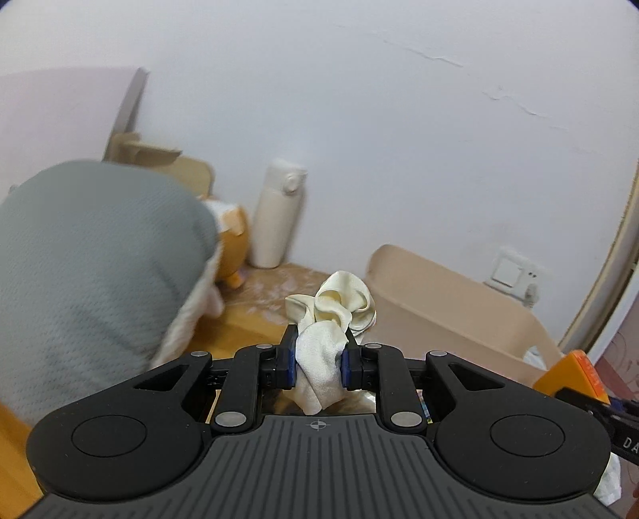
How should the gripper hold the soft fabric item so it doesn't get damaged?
Gently, without pulling or snagging it
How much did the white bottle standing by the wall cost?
Can't tell from the photo
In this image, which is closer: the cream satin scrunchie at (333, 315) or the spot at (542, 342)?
The cream satin scrunchie at (333, 315).
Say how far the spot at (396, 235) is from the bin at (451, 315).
17.6 centimeters.
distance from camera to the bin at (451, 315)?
44.7 centimeters.
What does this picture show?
A black robot gripper holds a cream-coloured piece of fabric in front of a beige bin, a white bottle, a grey cushion-like object and a white wall with a switch.
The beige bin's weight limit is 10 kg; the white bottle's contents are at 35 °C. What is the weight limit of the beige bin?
10 kg
